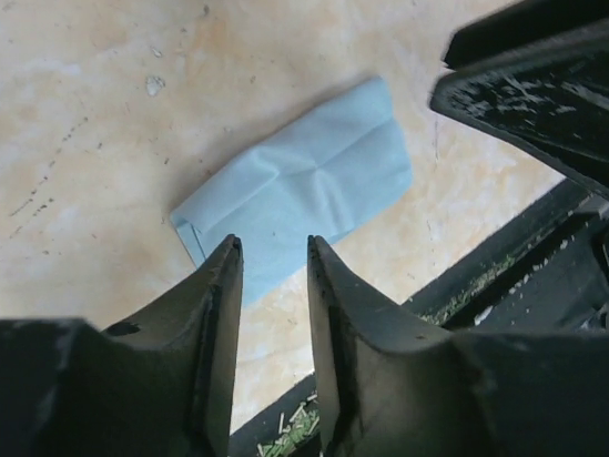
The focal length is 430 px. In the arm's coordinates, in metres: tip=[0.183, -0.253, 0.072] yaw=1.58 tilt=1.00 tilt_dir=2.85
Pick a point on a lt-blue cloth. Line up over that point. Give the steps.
Lt-blue cloth: pixel (332, 169)
Going straight down, the gripper lands at: (223, 239)
Gap right in the picture ≈ 0.058 m
Gap up in the picture ≈ 0.035 m
Picture right, in the arm's axes = (cos(yaw), sin(yaw)) = (cos(1.58), sin(1.58)) = (-0.009, 1.000)
Picture up, in the arm's axes = (-sin(yaw), cos(yaw)) = (-1.000, -0.009)
Move = gap right · picture right + gap up · picture up = 0.058 · (-0.009, 1.000) + 0.035 · (-1.000, -0.009) = (-0.036, 0.058) m
Target = tip + move = (0.183, -0.253) + (-0.036, 0.058) = (0.147, -0.195) m
Length of the move = √((-0.036)² + 0.058²) = 0.068 m
Lined up before moving (within 0.02 m)? 0.068 ≥ 0.02, so no
